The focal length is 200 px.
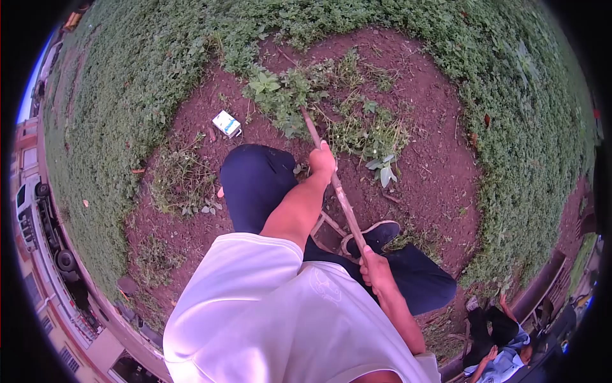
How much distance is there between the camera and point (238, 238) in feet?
0.81

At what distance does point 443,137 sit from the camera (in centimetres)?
72.9

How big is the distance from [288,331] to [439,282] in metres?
0.49

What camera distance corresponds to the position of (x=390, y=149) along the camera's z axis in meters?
0.67

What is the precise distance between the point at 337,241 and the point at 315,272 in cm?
59.7

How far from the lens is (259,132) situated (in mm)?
786

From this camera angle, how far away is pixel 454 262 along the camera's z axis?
903mm

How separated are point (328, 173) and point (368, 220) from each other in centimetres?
39.6

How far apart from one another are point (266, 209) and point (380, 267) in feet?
0.97

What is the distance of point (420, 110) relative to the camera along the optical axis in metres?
0.71

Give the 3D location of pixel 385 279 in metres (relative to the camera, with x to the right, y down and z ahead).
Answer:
(0.175, 0.211, 0.401)

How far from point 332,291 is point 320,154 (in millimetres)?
377

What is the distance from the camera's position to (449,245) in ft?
2.80

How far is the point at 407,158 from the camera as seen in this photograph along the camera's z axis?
726mm

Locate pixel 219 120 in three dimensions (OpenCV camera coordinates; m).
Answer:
(-0.381, -0.286, 0.714)

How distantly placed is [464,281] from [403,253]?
2.727 feet

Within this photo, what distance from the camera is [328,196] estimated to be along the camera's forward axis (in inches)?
32.10

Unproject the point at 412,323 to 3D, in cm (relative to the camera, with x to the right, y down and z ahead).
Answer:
(24.0, 31.5, 33.7)
